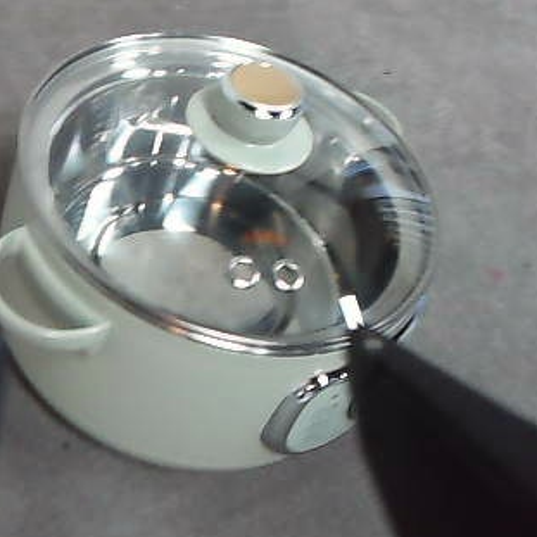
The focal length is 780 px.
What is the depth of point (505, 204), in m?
0.693
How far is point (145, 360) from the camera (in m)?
0.364
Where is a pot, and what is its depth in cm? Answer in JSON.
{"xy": [130, 380], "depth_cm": 37.8}
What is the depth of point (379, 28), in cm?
86.0
